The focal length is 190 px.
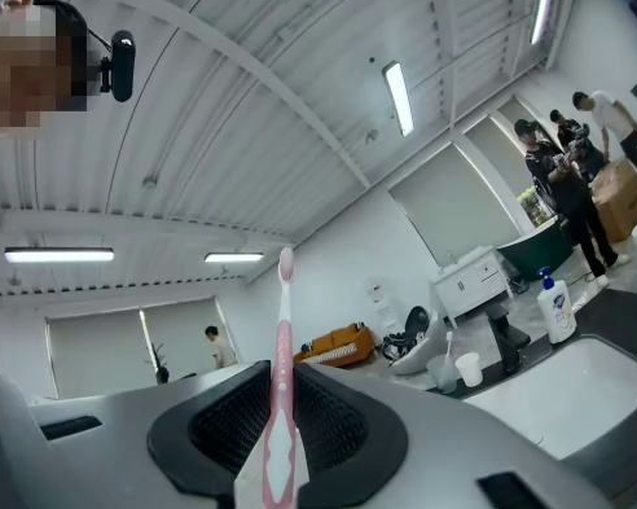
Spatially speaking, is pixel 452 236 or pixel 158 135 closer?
pixel 158 135

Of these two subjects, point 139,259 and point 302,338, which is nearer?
point 139,259

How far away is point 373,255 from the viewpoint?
3.715 meters

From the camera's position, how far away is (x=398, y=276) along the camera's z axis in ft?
11.423

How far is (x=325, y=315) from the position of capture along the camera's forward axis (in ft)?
13.253

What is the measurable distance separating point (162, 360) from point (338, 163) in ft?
15.091

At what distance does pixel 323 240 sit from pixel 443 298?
2502 millimetres

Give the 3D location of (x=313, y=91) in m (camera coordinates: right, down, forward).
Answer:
(0.017, -1.613, 1.641)

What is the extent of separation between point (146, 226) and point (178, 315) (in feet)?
7.933

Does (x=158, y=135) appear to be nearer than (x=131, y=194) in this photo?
Yes

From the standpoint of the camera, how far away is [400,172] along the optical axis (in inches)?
140.97

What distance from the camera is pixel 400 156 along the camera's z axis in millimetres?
3302

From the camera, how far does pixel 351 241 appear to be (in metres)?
3.925

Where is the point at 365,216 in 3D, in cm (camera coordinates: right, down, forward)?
(93.2, -73.4, 383.1)

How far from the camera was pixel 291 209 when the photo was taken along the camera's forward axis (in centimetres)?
336.7

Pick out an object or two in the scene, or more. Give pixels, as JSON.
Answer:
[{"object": "handle", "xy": [281, 361]}]

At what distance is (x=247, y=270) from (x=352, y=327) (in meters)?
2.980

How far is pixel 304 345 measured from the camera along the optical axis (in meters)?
4.180
